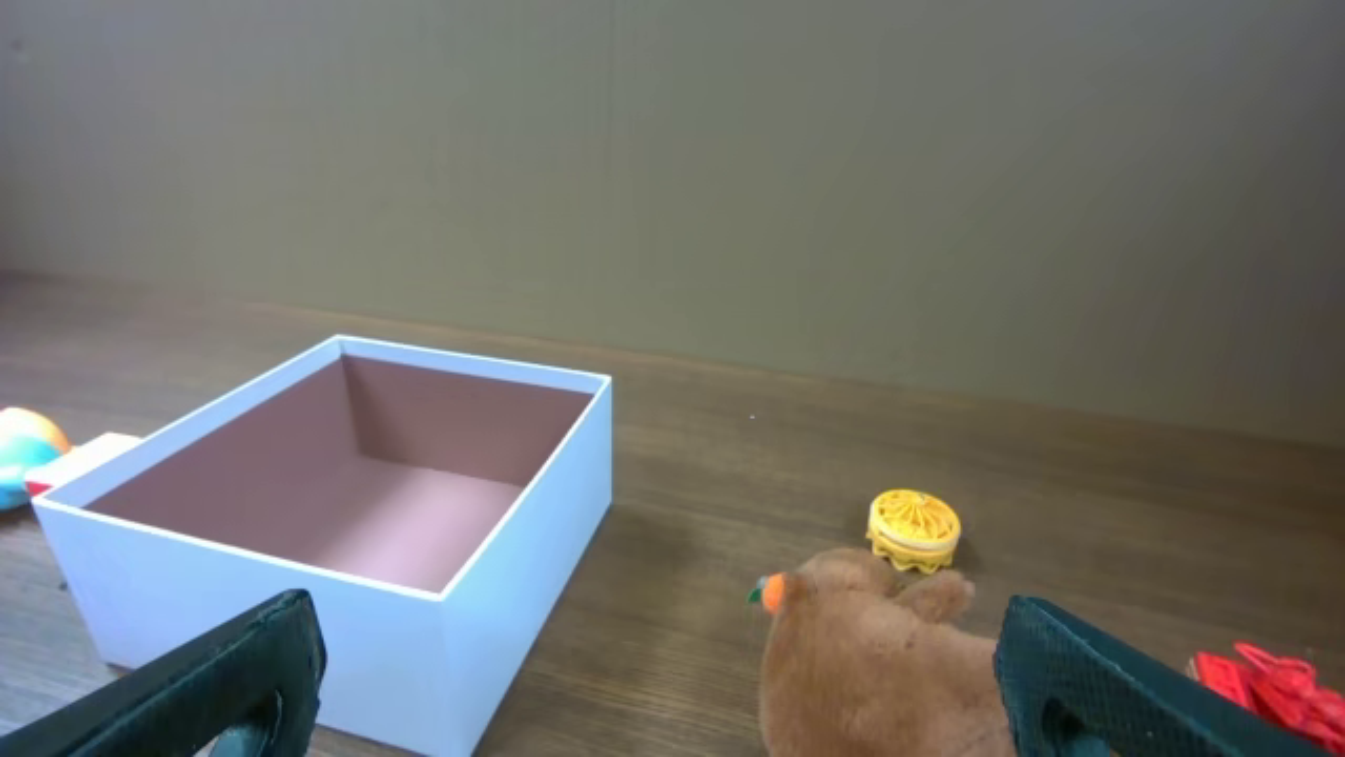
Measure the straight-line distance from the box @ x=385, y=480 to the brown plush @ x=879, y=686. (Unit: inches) 13.5
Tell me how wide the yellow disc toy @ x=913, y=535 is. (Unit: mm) 49
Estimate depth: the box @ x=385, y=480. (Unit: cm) 45.2
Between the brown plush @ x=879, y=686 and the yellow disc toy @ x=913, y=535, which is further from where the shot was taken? yellow disc toy
